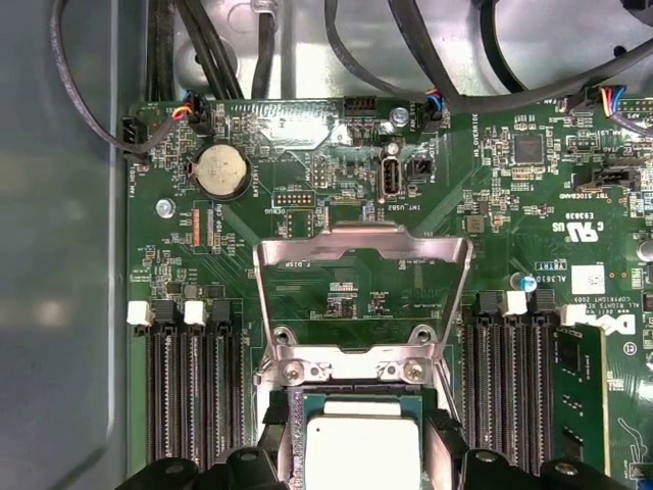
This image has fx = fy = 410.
**does the camera sit more than 0.1 m from point x=563, y=188
Reply YES or NO.**
YES

**Camera distance of the cpu cover at x=357, y=239?**
0.161 m

**What's the camera depth reading for the green board at x=306, y=132?**
0.163 m

**I'd like the distance from the camera to point x=46, y=344.**
0.119 m

**What depth does the camera see point x=488, y=26 at?**
0.169 m

**From the camera's point of view, which is nearer: point x=250, y=39 or point x=410, y=417?**
Point x=410, y=417

**How far are the green board at x=306, y=132 and point x=488, y=26 from each other?**
0.090 m

**How much distance separates the camera from point x=628, y=326?**
0.159 m

